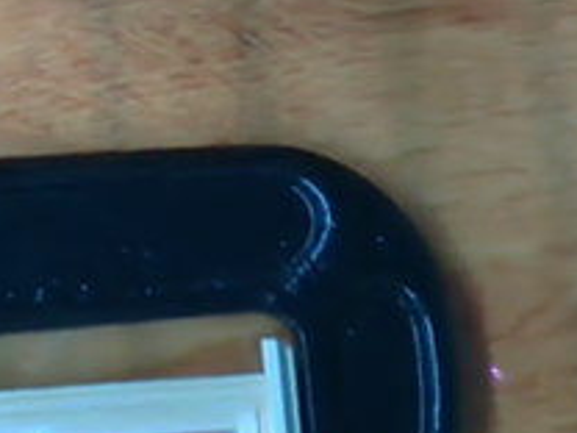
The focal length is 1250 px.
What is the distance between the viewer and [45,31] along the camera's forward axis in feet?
1.10

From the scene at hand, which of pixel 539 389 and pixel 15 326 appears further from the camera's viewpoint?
pixel 539 389

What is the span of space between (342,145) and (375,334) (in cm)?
5.3

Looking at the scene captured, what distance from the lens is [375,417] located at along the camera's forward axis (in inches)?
12.99

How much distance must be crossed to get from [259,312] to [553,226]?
0.09 meters

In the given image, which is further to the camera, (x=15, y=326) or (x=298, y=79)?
(x=298, y=79)

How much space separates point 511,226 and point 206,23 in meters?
0.10

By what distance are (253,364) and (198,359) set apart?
15 mm

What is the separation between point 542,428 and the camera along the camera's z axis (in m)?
0.35

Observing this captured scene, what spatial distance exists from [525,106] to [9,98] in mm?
142

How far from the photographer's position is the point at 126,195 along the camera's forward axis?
326mm

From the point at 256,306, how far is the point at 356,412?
0.04 meters

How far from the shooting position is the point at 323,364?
328mm

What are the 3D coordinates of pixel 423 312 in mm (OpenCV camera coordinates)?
(35, 25, 334)

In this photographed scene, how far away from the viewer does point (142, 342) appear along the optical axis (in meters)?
0.34

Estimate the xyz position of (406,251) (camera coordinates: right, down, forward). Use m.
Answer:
(0.031, 0.009, 0.335)

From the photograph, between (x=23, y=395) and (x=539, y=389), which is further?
(x=539, y=389)

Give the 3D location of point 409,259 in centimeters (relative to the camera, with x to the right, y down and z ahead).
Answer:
(3.2, 1.1, 33.5)

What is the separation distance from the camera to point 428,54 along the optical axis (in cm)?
35.1

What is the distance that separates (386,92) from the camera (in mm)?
349

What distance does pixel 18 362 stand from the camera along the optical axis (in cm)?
33.1
